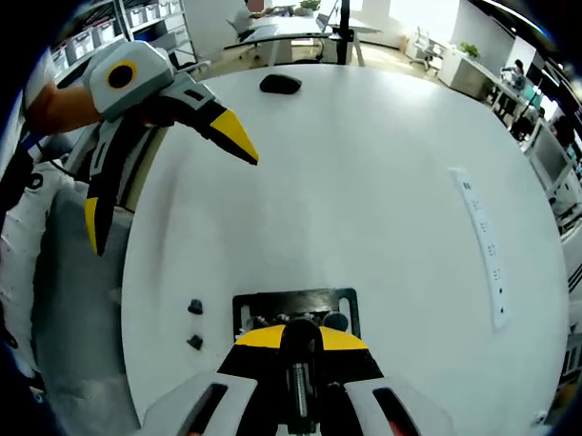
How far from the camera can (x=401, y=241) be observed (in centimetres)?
23.3

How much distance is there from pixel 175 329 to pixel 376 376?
23.9cm

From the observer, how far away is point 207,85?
1.530ft

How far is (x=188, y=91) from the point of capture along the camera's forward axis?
5.34 inches

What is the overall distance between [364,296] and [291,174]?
19.0 centimetres

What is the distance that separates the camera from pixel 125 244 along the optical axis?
0.259 meters

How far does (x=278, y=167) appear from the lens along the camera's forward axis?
0.964 feet

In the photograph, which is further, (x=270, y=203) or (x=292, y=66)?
(x=292, y=66)

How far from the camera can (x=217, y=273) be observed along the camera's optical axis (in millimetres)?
225

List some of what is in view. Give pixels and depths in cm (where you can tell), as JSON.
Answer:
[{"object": "grey stopper", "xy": [335, 322], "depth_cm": 14.2}, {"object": "white power strip", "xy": [483, 240]}, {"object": "dark bench vise", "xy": [270, 307], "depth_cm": 16.6}]

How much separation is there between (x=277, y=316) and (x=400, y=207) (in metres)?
0.217

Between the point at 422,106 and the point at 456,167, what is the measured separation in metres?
0.217

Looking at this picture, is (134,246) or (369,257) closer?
(369,257)

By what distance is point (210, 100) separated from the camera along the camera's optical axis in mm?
135

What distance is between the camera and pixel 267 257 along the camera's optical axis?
23.2 centimetres

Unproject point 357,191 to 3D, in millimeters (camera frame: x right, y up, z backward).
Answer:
(92, 37, -269)

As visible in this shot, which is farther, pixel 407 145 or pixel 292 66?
pixel 292 66

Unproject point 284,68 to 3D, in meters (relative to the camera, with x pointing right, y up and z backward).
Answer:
(-0.023, 0.447, -0.480)
